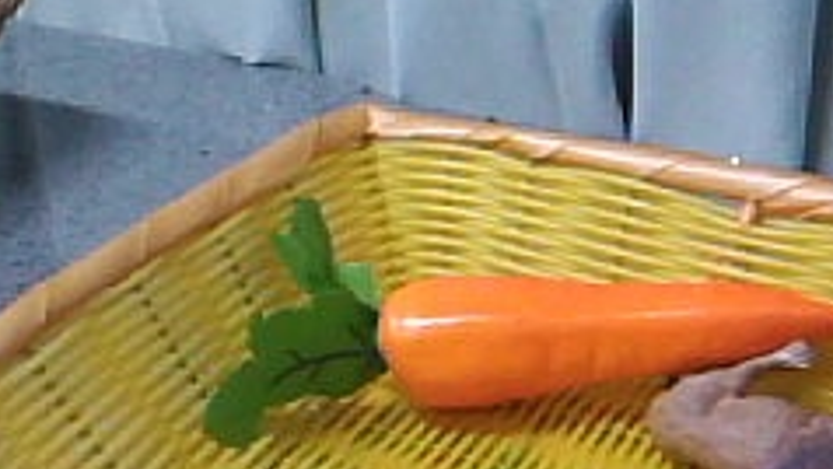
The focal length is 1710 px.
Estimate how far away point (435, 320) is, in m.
0.51
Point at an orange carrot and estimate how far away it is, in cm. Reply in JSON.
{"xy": [474, 341], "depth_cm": 50.7}
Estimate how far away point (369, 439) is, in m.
0.52
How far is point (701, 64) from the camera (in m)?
0.71
